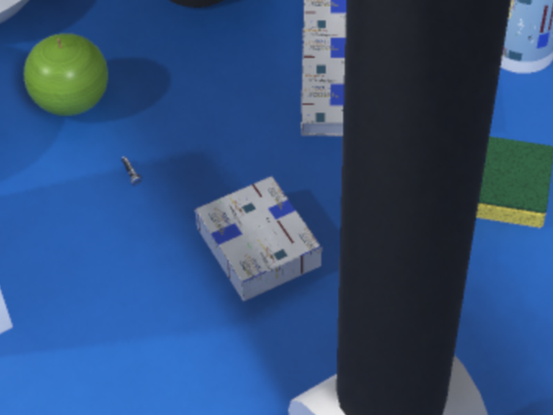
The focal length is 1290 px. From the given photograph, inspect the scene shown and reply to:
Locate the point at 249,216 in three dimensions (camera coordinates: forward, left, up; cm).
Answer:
(109.8, 2.3, -0.8)

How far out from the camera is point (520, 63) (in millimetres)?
1224

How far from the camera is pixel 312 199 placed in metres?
1.145

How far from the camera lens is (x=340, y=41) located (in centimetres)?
124.0

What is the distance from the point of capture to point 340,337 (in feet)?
2.602

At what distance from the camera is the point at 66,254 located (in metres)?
1.114

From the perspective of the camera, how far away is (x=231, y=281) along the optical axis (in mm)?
1091

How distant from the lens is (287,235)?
1085mm

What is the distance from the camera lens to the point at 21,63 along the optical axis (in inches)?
49.48

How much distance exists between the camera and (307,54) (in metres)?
1.231

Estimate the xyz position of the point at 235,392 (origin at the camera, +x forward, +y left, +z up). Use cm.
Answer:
(102.7, 3.2, -14.7)
